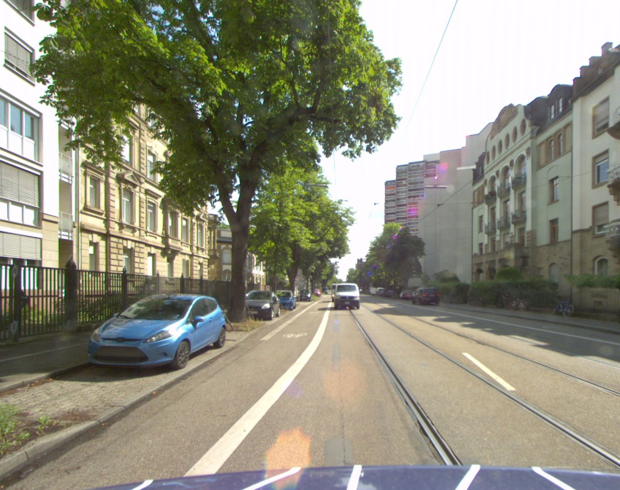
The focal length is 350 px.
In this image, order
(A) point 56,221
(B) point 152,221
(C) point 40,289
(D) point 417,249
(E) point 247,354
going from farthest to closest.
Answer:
(D) point 417,249 → (B) point 152,221 → (A) point 56,221 → (C) point 40,289 → (E) point 247,354

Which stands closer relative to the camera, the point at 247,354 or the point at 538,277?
the point at 247,354

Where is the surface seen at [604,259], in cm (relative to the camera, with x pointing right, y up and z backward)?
(2042, -87, -2153)

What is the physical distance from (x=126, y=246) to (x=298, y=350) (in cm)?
1949

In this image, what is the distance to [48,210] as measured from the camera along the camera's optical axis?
1912 centimetres

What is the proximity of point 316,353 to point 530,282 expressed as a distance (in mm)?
22373

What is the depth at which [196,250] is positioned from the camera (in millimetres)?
36480

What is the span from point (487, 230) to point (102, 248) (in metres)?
36.6

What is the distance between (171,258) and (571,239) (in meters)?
32.5

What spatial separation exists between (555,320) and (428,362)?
41.2 ft

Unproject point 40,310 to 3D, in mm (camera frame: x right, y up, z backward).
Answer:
(-7210, -1890, -10547)

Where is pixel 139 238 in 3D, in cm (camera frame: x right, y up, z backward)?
(-1153, 22, -2660)

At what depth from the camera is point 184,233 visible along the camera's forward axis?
1387 inches

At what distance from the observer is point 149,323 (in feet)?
25.1

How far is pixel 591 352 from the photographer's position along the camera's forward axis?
7924 mm

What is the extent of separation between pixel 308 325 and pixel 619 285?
620 inches

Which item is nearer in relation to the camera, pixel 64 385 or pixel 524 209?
pixel 64 385

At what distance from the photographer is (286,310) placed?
23325 mm

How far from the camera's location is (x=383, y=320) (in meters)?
17.2

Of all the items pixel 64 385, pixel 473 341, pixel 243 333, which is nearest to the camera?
pixel 64 385

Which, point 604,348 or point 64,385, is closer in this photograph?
point 64,385

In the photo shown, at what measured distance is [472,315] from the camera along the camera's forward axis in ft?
63.5

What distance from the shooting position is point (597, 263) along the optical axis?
72.1 feet
